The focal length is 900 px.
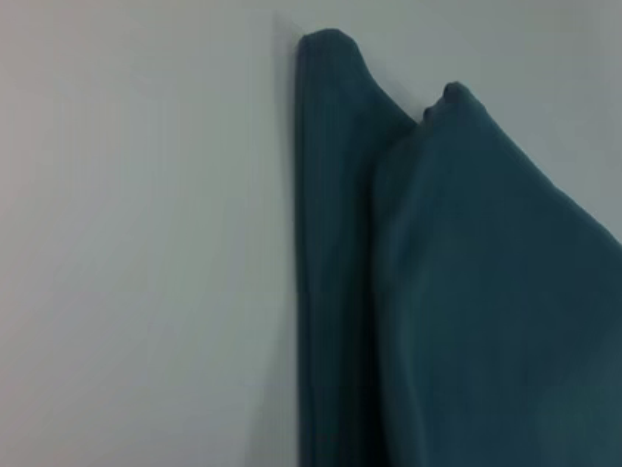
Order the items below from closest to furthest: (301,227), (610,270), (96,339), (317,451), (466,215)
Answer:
(96,339) < (317,451) < (301,227) < (466,215) < (610,270)

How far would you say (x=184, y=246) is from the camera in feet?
0.736

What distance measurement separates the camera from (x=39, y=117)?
0.210 m

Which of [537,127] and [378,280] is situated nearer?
[378,280]

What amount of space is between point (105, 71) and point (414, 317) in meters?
0.118

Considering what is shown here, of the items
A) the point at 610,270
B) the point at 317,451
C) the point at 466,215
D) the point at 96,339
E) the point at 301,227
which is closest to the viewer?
the point at 96,339

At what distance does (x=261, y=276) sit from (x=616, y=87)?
17.90 inches

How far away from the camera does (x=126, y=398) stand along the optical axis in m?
0.188

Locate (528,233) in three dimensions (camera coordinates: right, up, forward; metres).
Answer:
(0.091, 0.000, 0.377)

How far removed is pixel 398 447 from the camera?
244mm

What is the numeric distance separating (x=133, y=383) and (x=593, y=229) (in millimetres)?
299

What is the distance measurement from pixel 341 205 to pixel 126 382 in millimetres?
114

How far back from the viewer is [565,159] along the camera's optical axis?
471 millimetres

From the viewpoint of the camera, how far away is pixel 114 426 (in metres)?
0.183

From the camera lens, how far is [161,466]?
0.187m

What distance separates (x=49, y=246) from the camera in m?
0.193

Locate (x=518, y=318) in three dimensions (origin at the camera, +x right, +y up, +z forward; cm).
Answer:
(7.7, -3.2, 33.2)

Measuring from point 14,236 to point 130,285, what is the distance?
0.029 meters

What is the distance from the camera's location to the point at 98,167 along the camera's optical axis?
21.6 centimetres

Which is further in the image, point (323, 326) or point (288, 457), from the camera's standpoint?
point (323, 326)

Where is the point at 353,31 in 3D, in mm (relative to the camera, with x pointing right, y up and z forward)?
(16, 78, 354)

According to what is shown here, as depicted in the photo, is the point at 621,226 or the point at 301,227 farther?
the point at 621,226
